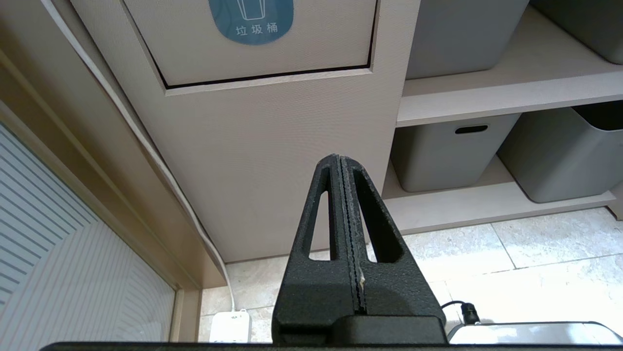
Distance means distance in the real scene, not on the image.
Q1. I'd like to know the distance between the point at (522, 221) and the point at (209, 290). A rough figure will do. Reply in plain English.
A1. Looks like 924 mm.

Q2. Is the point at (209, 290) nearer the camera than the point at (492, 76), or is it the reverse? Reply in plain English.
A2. It looks like the point at (492, 76) is nearer.

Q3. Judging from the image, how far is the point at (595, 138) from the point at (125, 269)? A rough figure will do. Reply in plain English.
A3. My estimate is 998 mm.

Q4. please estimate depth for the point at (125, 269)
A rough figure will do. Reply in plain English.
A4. Looks like 565 mm.

